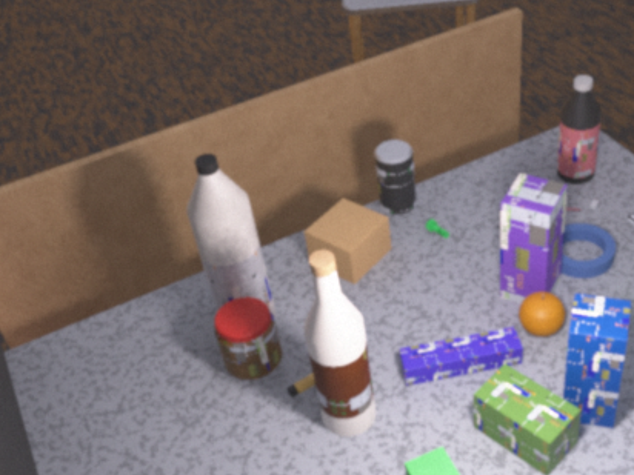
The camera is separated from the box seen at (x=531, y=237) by 4.0 feet.
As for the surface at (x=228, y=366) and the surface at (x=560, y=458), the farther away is the surface at (x=228, y=366).
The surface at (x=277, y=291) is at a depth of 4.7 feet.
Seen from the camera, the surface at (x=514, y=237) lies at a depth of 4.1 feet.
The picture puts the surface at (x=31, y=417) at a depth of 4.3 feet.
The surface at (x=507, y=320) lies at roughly 4.3 feet from the camera.
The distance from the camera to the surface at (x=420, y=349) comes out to 4.1 feet.
